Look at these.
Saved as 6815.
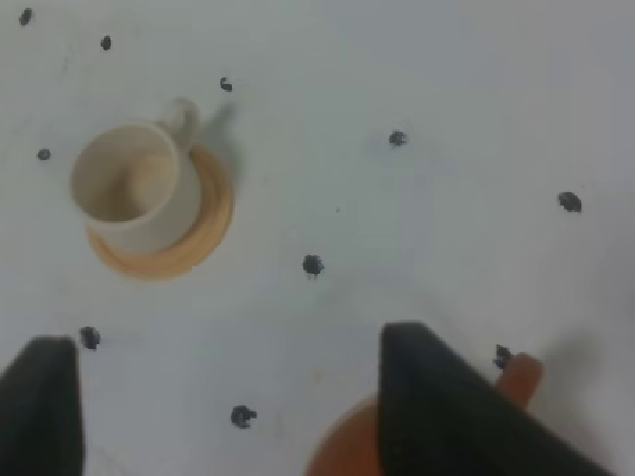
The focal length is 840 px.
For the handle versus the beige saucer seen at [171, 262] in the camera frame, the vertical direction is up.
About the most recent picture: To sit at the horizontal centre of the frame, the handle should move right.
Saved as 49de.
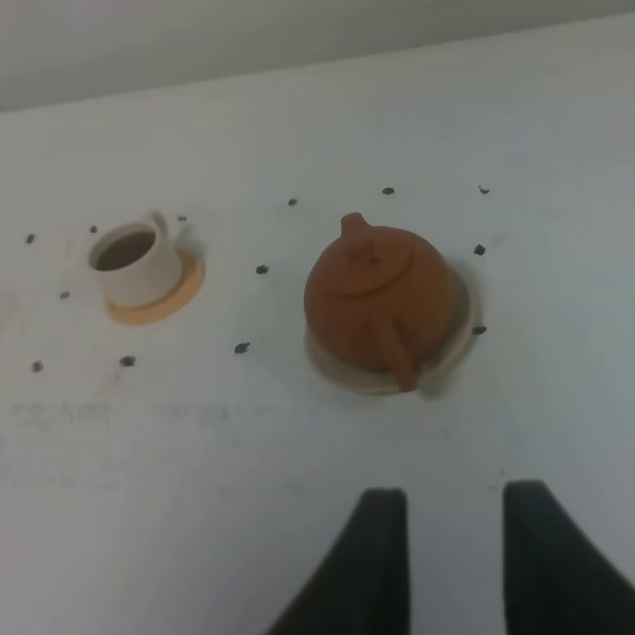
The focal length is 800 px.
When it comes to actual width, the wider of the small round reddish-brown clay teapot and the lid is the small round reddish-brown clay teapot.
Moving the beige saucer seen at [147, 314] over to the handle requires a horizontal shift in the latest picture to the right.
